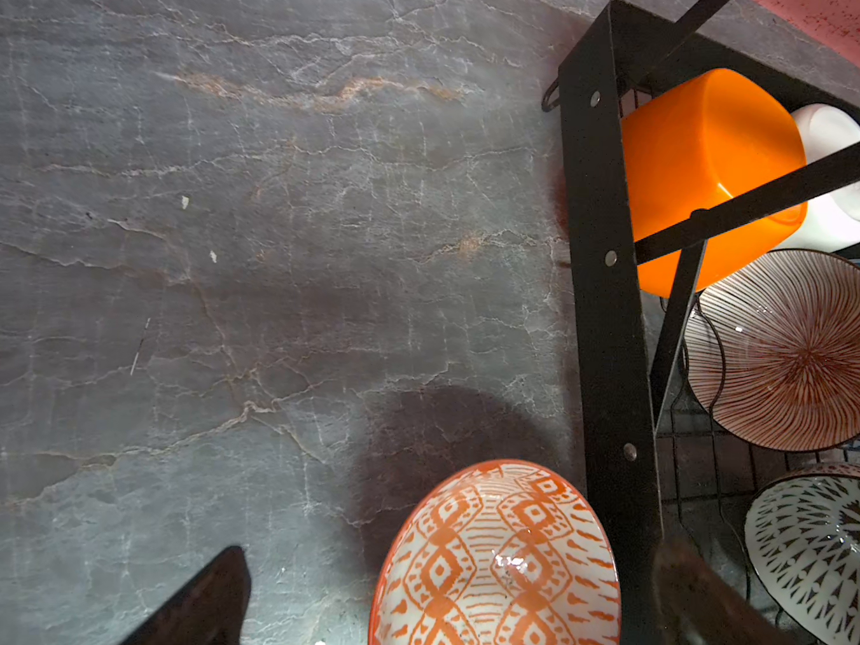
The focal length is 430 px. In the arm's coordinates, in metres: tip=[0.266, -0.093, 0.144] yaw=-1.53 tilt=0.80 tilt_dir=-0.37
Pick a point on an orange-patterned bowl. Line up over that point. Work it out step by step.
Orange-patterned bowl: at (497, 603)
Where the gripper would land: (352, 495)
Gap right in the picture ≈ 0.074 m
Gap up in the picture ≈ -0.051 m
Picture right, in the arm's axes = (cos(yaw), sin(yaw)) = (cos(-1.53), sin(-1.53)) = (0.041, -0.999)
Picture up, in the arm's axes = (-sin(yaw), cos(yaw)) = (0.999, 0.041)
Move = gap right * picture right + gap up * picture up = 0.074 * (0.041, -0.999) + (-0.051) * (0.999, 0.041) = (-0.048, -0.076) m
New position = tip + move = (0.266, -0.093) + (-0.048, -0.076) = (0.218, -0.169) m
Length of the move = sqrt((-0.048)^2 + (-0.076)^2) = 0.090 m
Lined up before moving (within 0.02 m)? 0.090 >= 0.02, so no
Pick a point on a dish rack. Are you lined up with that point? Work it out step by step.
Dish rack: at (675, 476)
Where the gripper would land: (352, 495)
Gap right in the picture ≈ 0.195 m
Gap up in the picture ≈ 0.003 m
Picture right, in the arm's axes = (cos(yaw), sin(yaw)) = (cos(-1.53), sin(-1.53)) = (0.041, -0.999)
Picture up, in the arm's axes = (-sin(yaw), cos(yaw)) = (0.999, 0.041)
Move = gap right * picture right + gap up * picture up = 0.195 * (0.041, -0.999) + 0.003 * (0.999, 0.041) = (0.011, -0.195) m
New position = tip + move = (0.266, -0.093) + (0.011, -0.195) = (0.277, -0.288) m
Length of the move = sqrt(0.011^2 + (-0.195)^2) = 0.195 m
Lined up (within 0.02 m)? 0.195 >= 0.02, so no
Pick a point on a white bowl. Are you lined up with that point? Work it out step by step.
White bowl: at (845, 217)
Where the gripper would land: (352, 495)
Gap right in the picture ≈ 0.317 m
Gap up in the picture ≈ 0.163 m
Picture right, in the arm's axes = (cos(yaw), sin(yaw)) = (cos(-1.53), sin(-1.53)) = (0.041, -0.999)
Picture up, in the arm's axes = (-sin(yaw), cos(yaw)) = (0.999, 0.041)
Move = gap right * picture right + gap up * picture up = 0.317 * (0.041, -0.999) + 0.163 * (0.999, 0.041) = (0.176, -0.310) m
New position = tip + move = (0.266, -0.093) + (0.176, -0.310) = (0.442, -0.403) m
Length of the move = sqrt(0.176^2 + (-0.310)^2) = 0.356 m
Lined up (within 0.02 m)? 0.356 >= 0.02, so no
